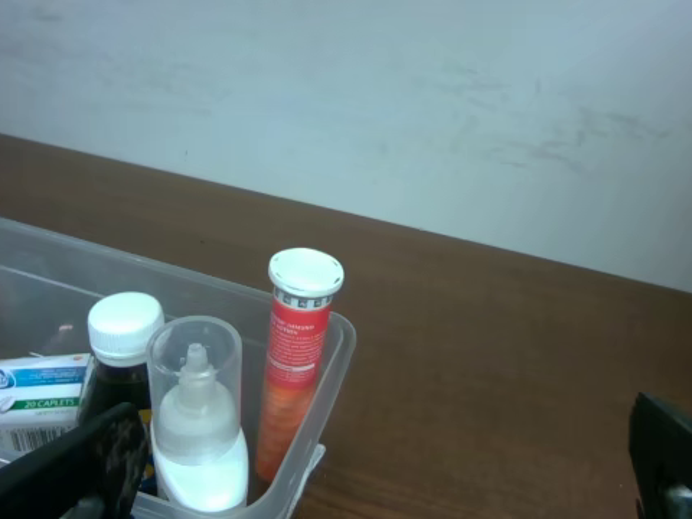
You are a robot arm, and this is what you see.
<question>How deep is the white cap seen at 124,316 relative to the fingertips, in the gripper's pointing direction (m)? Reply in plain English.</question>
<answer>The remaining forward travel before the fingers are even with the white cap seen at 124,316 is 0.104 m.</answer>
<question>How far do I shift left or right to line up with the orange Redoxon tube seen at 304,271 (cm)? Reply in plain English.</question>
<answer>I need to move sideways to line up with the orange Redoxon tube seen at 304,271, and the move is 3.1 cm left.</answer>
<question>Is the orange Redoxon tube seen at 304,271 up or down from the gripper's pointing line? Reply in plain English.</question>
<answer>In gripper coordinates, the vertical direction toward the orange Redoxon tube seen at 304,271 is down.</answer>
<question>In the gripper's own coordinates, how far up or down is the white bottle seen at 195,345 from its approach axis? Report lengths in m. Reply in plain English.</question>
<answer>The TCP, moving up or down in the gripper frame to center on the white bottle seen at 195,345, needs to go 0.024 m down.</answer>
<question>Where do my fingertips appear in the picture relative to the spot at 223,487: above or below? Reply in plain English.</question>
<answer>In the picture, the fingertips are above the spot at 223,487.</answer>
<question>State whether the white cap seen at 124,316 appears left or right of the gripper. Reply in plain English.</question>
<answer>Relative to the end effector, the white cap seen at 124,316 falls on the left.</answer>
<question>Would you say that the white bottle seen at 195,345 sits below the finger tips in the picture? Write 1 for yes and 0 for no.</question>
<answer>0.</answer>
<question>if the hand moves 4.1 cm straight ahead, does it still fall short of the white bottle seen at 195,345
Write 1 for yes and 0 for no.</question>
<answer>1</answer>
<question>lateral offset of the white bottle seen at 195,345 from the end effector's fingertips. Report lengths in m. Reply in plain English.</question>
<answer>Seen from the wrist camera, the white bottle seen at 195,345 is offset from the fingertips by 0.061 m left.</answer>
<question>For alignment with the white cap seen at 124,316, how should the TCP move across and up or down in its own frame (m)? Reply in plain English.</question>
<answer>To center the white cap seen at 124,316 on the tool axis, the gripper moves 0.109 m left and 0.038 m down.</answer>
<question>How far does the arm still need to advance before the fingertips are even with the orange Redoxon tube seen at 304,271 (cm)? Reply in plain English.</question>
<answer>Moving straight along its axis, the tool tip reaches the level of the orange Redoxon tube seen at 304,271 after 12.3 cm.</answer>
